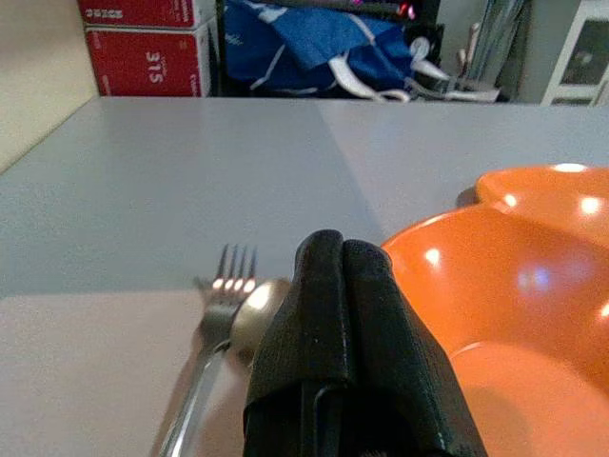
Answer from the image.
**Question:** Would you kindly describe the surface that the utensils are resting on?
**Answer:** They are resting on a flat, pale surface that looks like a tabletop.

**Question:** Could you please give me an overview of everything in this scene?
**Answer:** A dark two-fingered gripper reaches over a pale surface, with metal cutlery to its left and shiny orange dishes to its right. Behind them are red boxes, a crumpled blue item with white straps, and some other clutter.

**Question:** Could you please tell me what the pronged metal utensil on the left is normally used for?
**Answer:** Picking up and eating food

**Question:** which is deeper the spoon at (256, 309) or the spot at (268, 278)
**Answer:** spot at (268, 278)

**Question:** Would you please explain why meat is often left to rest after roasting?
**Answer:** Resting lets the juices settle back through the meat, so it stays moist when it is carved.

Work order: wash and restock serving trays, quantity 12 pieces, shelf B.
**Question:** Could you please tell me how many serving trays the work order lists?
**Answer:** The work order lists 12 pieces.

